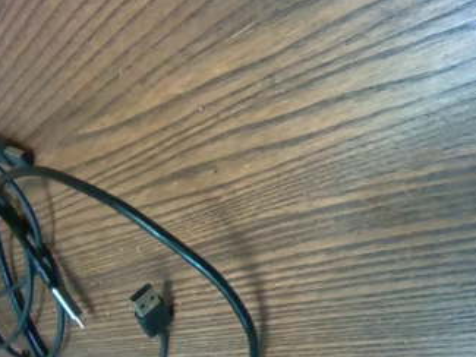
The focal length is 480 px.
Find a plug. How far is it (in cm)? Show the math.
Position in the image: (153, 312)
Edge pixels: (140, 288), (162, 331)
Span in pixels = √((162 - 140)² + (331 - 288)²) = 48 px
Physical span ≈ 2.5 cm
Depth = focal length × physical span / span in pixels = 480 × 2.5 / 48 = 25.0 cm
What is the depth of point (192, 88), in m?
0.199
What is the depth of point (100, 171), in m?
0.243
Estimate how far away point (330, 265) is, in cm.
19.2
